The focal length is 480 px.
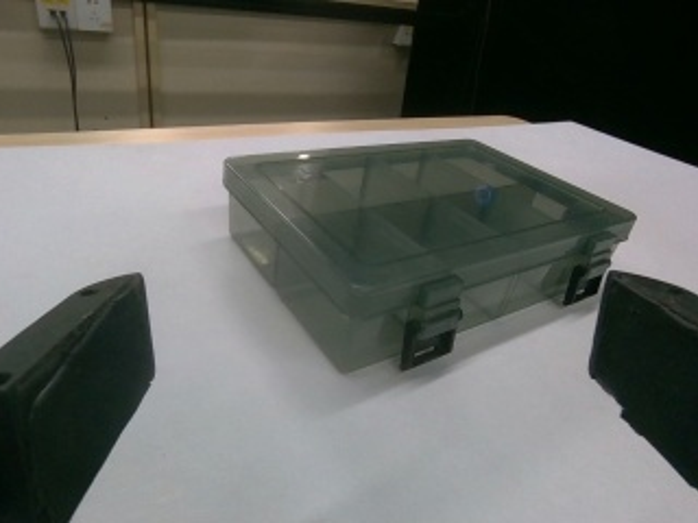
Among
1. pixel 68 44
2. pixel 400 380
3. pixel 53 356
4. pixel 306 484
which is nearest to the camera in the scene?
pixel 53 356

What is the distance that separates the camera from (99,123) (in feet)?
4.397

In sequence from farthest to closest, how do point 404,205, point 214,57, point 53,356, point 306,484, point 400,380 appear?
point 214,57 → point 404,205 → point 400,380 → point 306,484 → point 53,356

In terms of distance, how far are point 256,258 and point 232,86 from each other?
1.460 meters

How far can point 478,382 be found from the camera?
208 millimetres

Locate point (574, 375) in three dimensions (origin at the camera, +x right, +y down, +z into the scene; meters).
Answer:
(0.103, 0.052, 0.221)

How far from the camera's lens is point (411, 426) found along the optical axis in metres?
0.181

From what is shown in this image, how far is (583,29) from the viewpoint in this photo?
1192 millimetres

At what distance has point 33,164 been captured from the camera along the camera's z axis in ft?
1.035

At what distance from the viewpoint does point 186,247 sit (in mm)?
259

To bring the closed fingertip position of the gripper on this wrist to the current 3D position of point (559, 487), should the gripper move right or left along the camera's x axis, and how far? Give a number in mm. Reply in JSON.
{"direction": "right", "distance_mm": 71}

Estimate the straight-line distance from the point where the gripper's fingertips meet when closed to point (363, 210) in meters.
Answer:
0.130

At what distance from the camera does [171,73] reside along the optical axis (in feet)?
4.606

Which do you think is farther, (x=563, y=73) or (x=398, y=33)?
(x=398, y=33)

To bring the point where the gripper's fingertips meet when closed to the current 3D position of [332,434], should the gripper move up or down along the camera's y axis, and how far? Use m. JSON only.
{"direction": "down", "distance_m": 0.056}

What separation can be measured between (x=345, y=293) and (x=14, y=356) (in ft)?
0.404

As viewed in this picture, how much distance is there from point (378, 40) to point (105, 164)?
167.0 cm

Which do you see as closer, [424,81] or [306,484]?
[306,484]

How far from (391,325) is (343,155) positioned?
134 mm

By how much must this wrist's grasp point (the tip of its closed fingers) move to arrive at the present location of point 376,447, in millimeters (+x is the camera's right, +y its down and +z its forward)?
(6, 59, 56)

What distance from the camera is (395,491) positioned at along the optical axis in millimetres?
157

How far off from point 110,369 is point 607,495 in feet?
0.570

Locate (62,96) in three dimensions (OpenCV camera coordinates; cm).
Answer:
(-78.5, -45.1, 124.6)

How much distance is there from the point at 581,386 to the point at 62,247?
0.264 metres

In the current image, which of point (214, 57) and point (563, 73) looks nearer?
point (563, 73)

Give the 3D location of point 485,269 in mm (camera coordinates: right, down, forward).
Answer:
(59, 3, 209)

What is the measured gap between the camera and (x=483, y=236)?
0.244m
